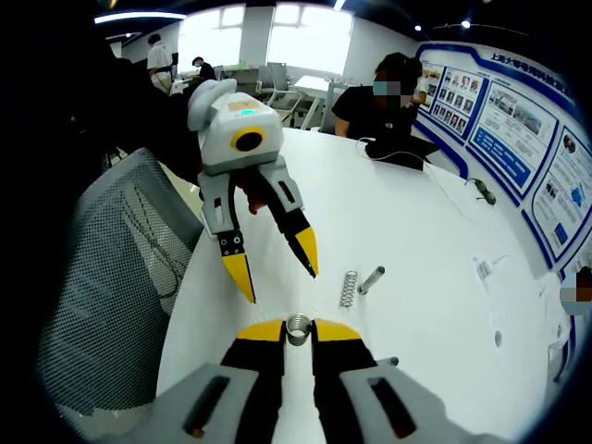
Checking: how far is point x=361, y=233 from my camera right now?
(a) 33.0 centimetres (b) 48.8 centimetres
a
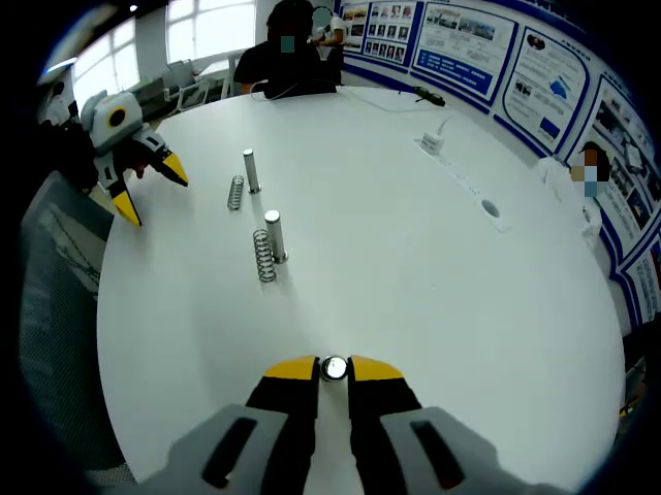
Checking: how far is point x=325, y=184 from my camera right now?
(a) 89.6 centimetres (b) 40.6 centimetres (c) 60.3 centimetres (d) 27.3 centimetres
d
